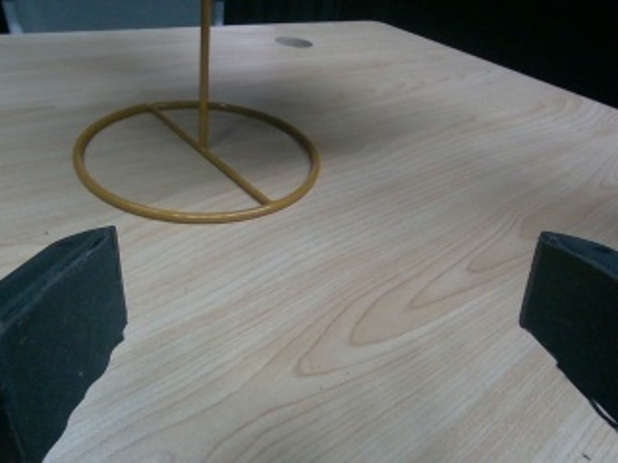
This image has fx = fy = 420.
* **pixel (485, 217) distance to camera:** 10.8in
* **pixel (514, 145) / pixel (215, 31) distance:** 15.0in
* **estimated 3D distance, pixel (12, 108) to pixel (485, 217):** 13.4in
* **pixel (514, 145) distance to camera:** 14.9in
